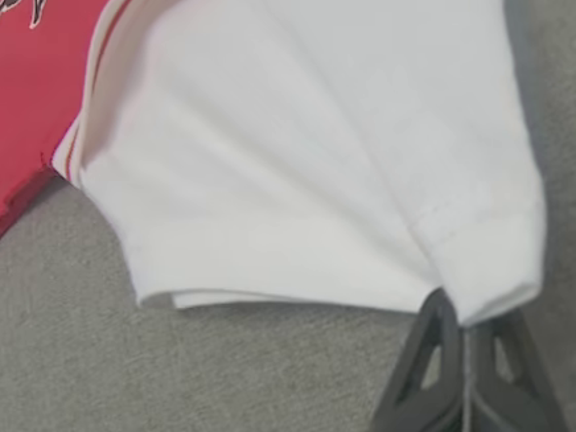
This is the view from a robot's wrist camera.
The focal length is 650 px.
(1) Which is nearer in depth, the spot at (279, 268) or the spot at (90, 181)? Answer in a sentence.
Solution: For the spot at (279, 268) versus the spot at (90, 181), closer to the camera is the spot at (279, 268).
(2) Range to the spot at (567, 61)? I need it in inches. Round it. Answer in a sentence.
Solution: Seen from the camera, the spot at (567, 61) lies at a depth of 4 inches.
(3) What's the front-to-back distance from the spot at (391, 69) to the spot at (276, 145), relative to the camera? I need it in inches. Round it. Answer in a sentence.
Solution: With the spot at (391, 69) set to zero depth, the spot at (276, 145) sits at 1 inch.
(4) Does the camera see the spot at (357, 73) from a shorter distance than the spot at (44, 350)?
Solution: Yes
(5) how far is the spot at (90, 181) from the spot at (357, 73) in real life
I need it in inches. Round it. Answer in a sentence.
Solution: The distance separating the spot at (357, 73) and the spot at (90, 181) is roughly 4 inches.
